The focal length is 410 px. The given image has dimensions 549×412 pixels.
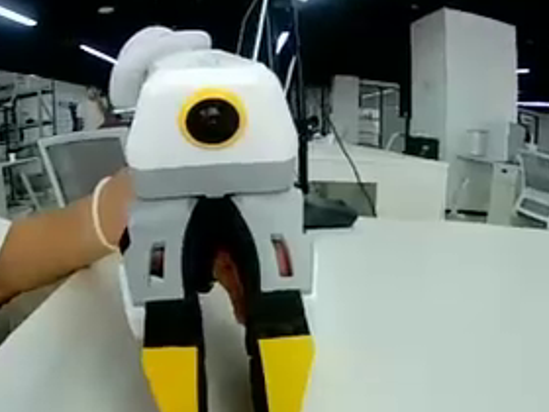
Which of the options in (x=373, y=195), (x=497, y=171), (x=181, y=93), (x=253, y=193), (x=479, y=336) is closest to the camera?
(x=181, y=93)

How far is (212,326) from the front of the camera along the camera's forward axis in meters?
0.245

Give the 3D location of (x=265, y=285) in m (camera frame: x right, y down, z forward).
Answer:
(-0.003, 0.031, 0.161)

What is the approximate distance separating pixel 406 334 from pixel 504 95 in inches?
219.88

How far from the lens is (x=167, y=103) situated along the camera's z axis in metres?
0.165

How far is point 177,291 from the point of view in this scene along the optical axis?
0.155 meters

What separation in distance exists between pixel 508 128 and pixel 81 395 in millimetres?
4481

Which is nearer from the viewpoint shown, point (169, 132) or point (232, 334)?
point (169, 132)

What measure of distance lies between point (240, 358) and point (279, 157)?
107 mm

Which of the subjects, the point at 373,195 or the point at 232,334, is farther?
the point at 373,195

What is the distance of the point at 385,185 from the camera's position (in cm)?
205.7

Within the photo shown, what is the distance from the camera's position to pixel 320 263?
1.210 ft

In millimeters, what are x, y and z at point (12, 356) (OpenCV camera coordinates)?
(-155, 81, 197)

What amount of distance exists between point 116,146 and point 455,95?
15.090 ft

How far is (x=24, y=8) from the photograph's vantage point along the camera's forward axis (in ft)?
13.129

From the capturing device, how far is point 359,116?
19.161ft

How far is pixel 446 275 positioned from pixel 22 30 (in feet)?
19.922

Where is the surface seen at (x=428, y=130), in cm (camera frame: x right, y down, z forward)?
(204.7, -109.2, 527.5)

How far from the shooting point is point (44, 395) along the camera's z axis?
0.163 meters

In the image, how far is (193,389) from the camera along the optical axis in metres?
0.124

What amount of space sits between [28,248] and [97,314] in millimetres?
148

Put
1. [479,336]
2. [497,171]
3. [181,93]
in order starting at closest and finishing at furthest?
[181,93], [479,336], [497,171]

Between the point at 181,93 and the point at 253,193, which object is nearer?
the point at 181,93
